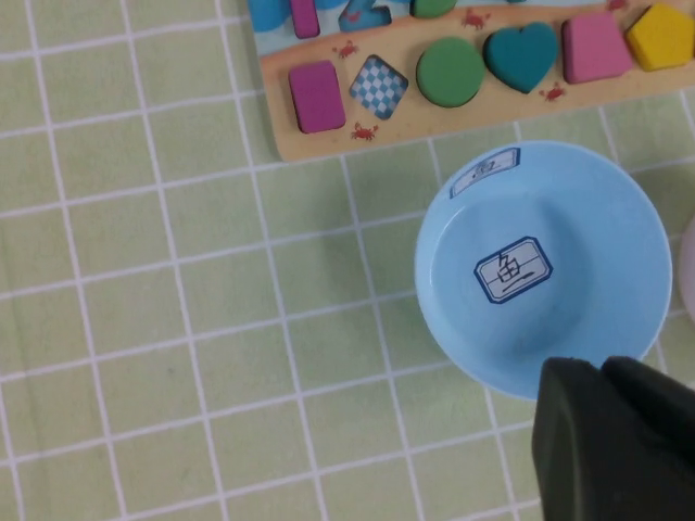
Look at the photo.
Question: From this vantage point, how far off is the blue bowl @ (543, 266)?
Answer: 35.5 cm

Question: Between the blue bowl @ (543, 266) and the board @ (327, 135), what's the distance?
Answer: 13.6 cm

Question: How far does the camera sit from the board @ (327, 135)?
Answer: 35.7 cm

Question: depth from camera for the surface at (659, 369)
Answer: 36.1 cm

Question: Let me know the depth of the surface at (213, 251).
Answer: 35.3 cm

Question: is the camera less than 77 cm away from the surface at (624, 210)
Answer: Yes

